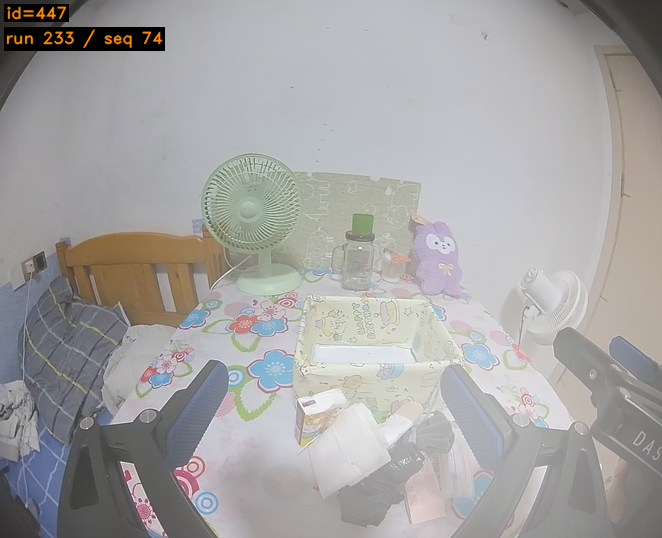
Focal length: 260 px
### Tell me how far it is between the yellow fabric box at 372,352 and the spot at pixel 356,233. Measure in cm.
approx 30.4 centimeters

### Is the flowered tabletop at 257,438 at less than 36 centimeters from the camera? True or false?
True.

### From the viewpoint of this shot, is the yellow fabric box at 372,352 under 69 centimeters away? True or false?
True.

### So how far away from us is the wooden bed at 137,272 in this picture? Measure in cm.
Estimated at 71.1 centimeters.

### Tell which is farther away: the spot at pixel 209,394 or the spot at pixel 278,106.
The spot at pixel 278,106, by depth.

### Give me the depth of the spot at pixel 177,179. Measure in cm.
62.3 centimeters.

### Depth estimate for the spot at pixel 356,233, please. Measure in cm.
59.7 centimeters or so.

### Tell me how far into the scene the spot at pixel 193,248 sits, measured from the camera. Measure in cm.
Close to 68.4 centimeters.

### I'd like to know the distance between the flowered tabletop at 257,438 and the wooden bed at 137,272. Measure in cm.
They're about 79.9 centimeters apart.

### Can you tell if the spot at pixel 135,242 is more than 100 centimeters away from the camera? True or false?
False.

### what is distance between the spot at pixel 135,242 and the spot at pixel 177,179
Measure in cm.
Best guess: 26.8 centimeters.

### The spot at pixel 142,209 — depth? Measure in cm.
It's 64.8 centimeters away.

